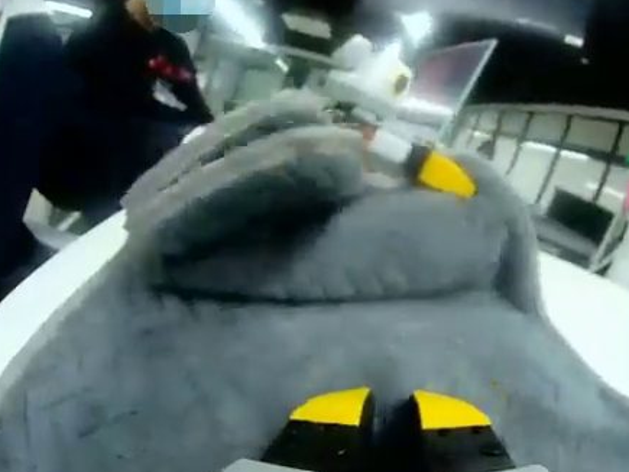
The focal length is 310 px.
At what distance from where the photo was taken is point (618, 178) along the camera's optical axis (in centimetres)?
208.5

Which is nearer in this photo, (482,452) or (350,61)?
(482,452)

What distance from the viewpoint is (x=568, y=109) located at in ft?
9.069

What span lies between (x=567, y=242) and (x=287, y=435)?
106.61 inches

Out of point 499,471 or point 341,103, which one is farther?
point 341,103

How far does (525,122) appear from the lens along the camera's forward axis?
3.642m

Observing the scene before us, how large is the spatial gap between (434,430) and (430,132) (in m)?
0.544

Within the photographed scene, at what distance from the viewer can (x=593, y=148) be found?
2.452 m

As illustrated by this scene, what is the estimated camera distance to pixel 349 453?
0.075m

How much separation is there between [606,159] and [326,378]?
4041mm

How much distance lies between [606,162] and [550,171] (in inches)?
35.62

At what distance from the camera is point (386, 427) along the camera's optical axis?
101 millimetres

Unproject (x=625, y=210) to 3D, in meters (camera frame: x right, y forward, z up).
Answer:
(2.415, 1.489, 0.254)

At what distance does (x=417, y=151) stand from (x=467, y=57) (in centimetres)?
41.9

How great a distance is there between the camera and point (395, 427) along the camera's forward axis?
0.331 feet

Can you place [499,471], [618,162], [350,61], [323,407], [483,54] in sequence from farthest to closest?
1. [618,162]
2. [483,54]
3. [350,61]
4. [323,407]
5. [499,471]

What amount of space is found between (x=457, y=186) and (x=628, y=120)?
397.4 centimetres

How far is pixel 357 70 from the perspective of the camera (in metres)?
0.265

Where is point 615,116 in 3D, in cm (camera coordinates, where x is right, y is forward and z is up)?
(337.2, 207.5, 152.9)

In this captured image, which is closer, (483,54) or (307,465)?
(307,465)

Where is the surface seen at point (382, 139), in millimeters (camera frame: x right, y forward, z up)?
(55, 249, 83)

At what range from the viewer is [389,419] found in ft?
0.341

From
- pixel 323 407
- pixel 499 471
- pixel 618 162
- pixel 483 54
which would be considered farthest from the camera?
pixel 618 162
